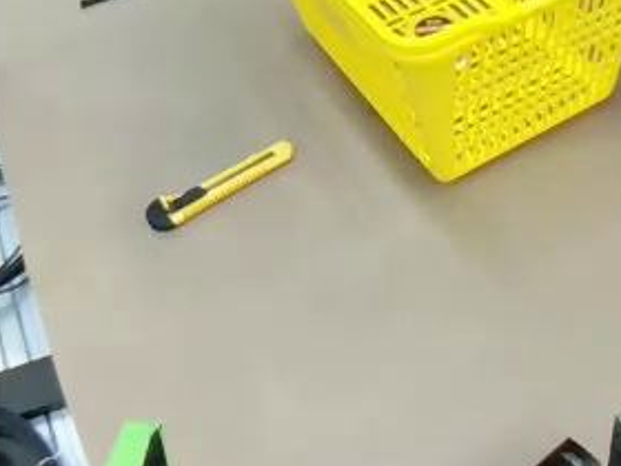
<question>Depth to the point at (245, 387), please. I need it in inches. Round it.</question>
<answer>About 24 inches.</answer>
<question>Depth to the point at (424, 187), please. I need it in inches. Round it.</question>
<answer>About 27 inches.</answer>
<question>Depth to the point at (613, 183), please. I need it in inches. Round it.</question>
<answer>About 25 inches.</answer>
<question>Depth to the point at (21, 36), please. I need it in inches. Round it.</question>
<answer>About 37 inches.</answer>
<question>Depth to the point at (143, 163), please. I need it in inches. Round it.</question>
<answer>About 30 inches.</answer>
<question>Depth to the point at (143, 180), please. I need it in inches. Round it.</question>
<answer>About 30 inches.</answer>
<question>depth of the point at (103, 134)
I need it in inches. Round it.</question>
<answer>About 32 inches.</answer>
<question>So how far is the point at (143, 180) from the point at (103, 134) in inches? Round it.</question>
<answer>About 4 inches.</answer>
